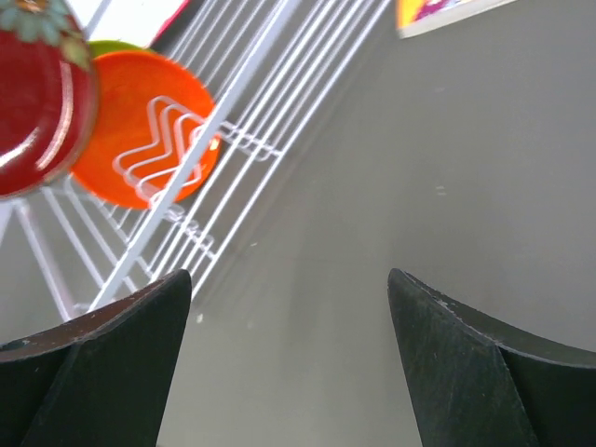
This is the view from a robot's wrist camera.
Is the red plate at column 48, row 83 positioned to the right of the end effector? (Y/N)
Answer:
N
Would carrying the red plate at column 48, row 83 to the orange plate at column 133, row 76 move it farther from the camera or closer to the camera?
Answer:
farther
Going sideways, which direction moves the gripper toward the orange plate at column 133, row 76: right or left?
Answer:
left
